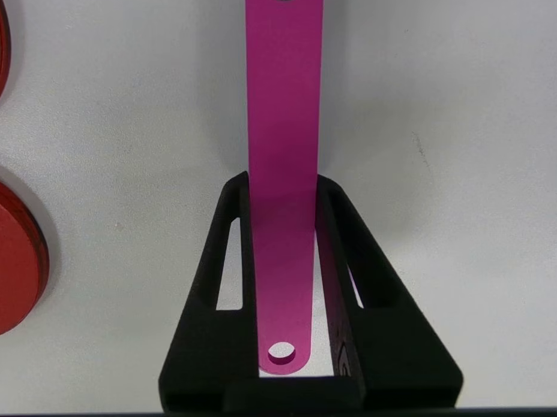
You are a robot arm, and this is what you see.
1. Is the point at (310, 189) less than 6 cm out from the lens? Answer yes or no.
no
2. Find the distance between the point at (83, 110) and the camera. Answer in cm.
roughly 11.6 cm
3. Which is more close to camera, the point at (553, 198) or the point at (391, 55)?
the point at (391, 55)
4. How far does the camera sit from the point at (551, 135) (cm)?
roughly 13.0 cm
5. Is the point at (445, 207) more than 30 cm from where the picture was taken? Answer yes or no.
no
6. At what distance from the camera does the point at (92, 139) appear (cm)?
roughly 12.0 cm
7. The point at (445, 207) from the point at (92, 139), distance (cm)?
roughly 12.1 cm
